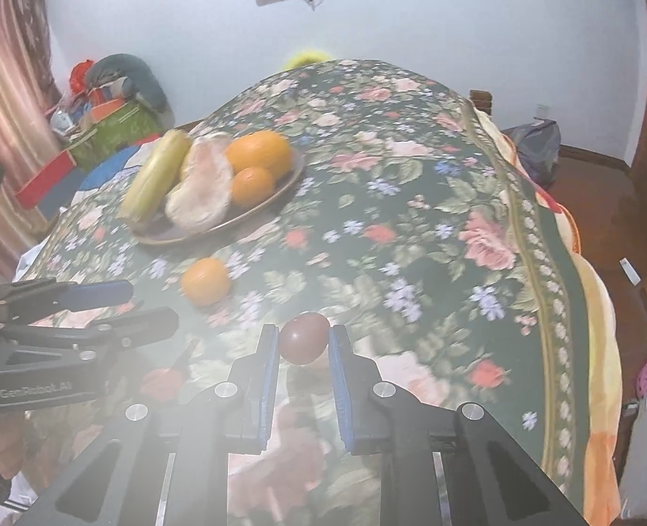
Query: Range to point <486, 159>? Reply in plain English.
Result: About 27.1 centimetres from the camera.
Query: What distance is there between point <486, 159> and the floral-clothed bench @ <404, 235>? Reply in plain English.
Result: 16.0 centimetres or so.
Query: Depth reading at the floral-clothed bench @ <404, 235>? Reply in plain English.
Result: Roughly 21.7 centimetres.
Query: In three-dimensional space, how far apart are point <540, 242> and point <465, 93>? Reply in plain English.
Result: My estimate is 139.3 centimetres.
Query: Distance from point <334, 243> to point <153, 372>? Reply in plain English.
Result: I get 15.2 centimetres.
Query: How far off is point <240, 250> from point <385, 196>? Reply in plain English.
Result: Close to 12.9 centimetres.
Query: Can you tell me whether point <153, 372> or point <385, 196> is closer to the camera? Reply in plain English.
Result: The closer one is point <153, 372>.
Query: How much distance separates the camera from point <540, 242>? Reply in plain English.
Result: Maybe 20.6 centimetres.
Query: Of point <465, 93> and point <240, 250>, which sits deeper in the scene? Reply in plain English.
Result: Point <465, 93> is the more distant one.
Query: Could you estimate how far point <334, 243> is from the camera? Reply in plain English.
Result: That's 21.0 centimetres.
